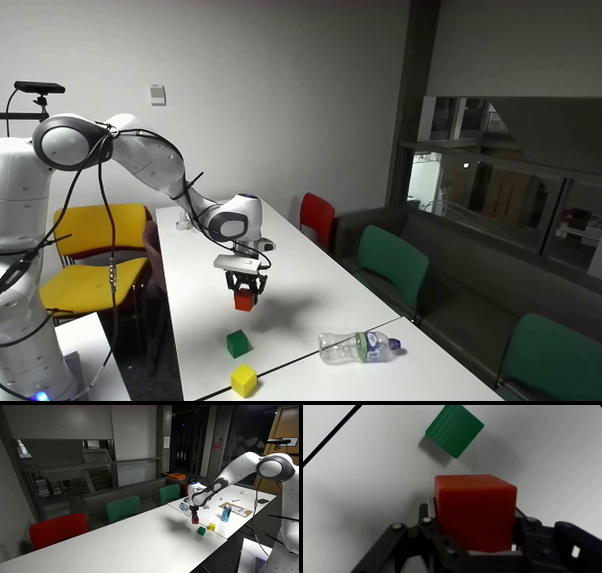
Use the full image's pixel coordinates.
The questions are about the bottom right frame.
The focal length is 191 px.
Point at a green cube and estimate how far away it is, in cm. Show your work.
Location: (455, 427)
Edge pixels: (439, 446), (468, 411)
Size in the image = √((468 - 439)² + (446 - 411)²) = 45 px
Actual size ≈ 5.0 cm
Depth = focal length · actual size / size in the image = 191 · 5.0 / 45 = 21.2 cm
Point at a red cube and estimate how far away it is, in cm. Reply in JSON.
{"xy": [475, 511], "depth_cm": 13.0}
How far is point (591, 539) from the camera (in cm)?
10.5
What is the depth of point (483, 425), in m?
0.217
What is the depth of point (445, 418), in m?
0.216
